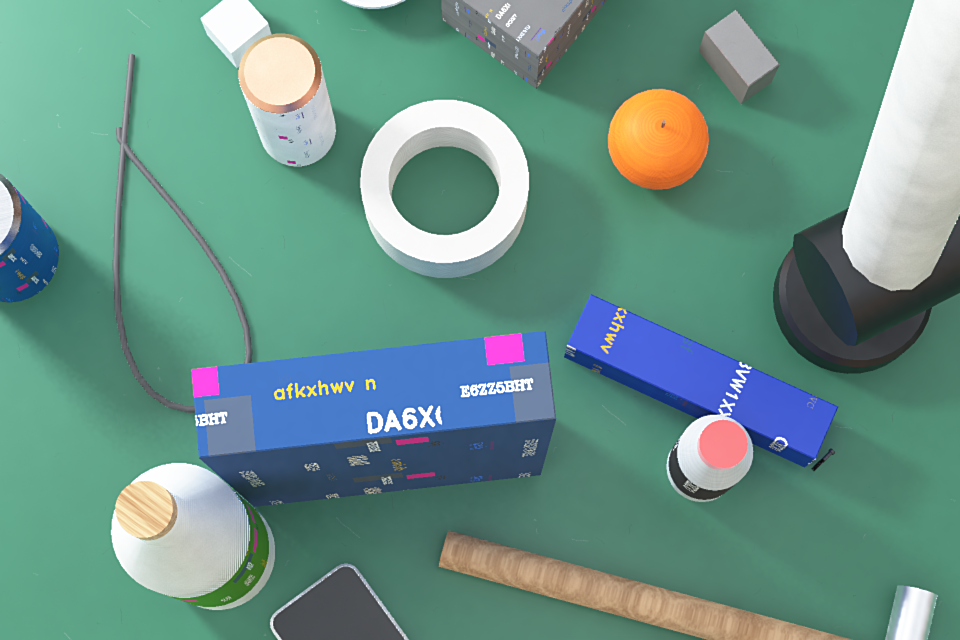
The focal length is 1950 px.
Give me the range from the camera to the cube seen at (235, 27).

Roughly 1.35 m

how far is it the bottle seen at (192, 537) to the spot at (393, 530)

Roughly 0.25 m

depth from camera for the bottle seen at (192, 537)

Roughly 1.08 m

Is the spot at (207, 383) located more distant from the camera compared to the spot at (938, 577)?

No

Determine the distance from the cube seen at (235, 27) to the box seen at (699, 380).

Roughly 0.40 m

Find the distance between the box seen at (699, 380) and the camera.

Roughly 1.29 m

